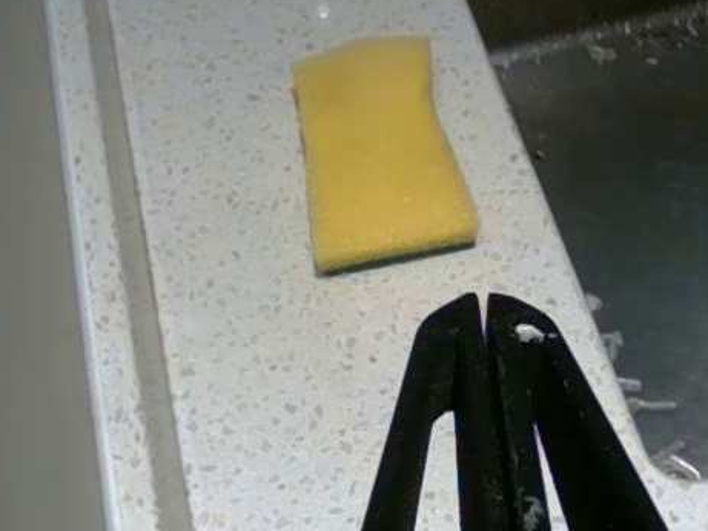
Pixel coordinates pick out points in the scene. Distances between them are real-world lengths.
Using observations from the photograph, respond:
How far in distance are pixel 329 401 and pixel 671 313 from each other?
0.322m

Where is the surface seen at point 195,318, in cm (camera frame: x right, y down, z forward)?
(-5.7, 2.0, 36.9)

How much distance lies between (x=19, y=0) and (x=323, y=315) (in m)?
0.160

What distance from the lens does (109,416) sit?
1.027 ft

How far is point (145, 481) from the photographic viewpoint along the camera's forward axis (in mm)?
304

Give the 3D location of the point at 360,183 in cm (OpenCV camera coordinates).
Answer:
(0.3, -2.8, 36.0)

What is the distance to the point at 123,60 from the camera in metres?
0.426

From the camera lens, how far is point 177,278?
1.239 feet

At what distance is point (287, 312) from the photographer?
364 millimetres

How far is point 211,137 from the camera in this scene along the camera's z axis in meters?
0.403

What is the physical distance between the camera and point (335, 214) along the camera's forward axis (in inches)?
14.07

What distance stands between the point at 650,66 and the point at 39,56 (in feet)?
1.502

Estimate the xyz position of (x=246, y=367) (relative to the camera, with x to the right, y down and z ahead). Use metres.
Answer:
(-0.038, 0.037, 0.357)

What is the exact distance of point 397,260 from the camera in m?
0.367

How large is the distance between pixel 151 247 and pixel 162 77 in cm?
7.8

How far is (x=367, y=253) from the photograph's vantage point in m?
0.357
